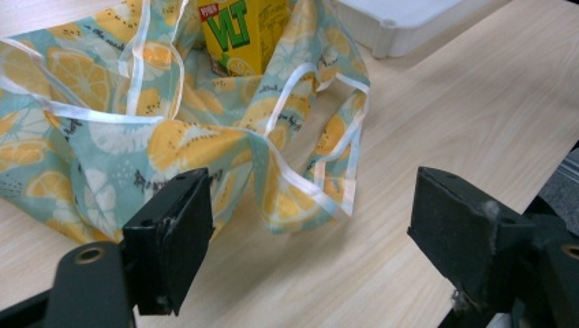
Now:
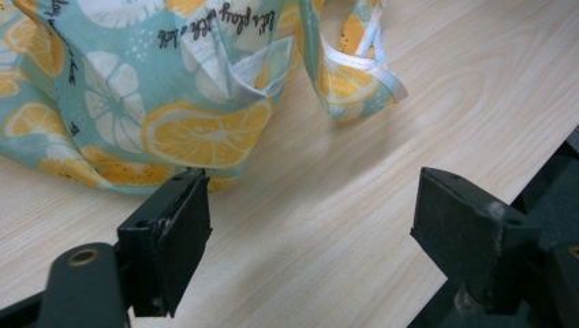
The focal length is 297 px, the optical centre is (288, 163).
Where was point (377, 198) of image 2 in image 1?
[363, 273]
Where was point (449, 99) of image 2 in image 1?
hidden
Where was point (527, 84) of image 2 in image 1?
[490, 164]
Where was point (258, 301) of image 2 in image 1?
out of view
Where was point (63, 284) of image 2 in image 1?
on the gripper
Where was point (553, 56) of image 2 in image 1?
[511, 138]
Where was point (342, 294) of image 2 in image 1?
out of view
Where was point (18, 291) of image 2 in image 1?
out of view
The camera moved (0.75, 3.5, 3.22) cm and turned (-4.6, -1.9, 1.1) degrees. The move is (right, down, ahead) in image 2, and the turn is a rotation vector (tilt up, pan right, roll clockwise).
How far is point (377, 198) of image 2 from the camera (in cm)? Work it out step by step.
Match in image 1: (363, 273)
Lens distortion: small
With the camera's turn undone = (363, 273) rotated by (4.6, 1.9, -1.1) degrees = (373, 246)
Shift in y = 246 − 198 = 48 px
Pixels from centre = 246 − 163 = 83 px
Depth = (focal length × move down − pixels from centre × move ahead) / shift = (297 × 3.5 − 83 × 3.22) / 48 = (1039.5 − 267.26) / 48 = 772.24 / 48 = 16.1 cm
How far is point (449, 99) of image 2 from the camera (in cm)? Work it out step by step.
Match in image 1: hidden, so can't triangulate
Depth by eye ≈ 19.9 cm
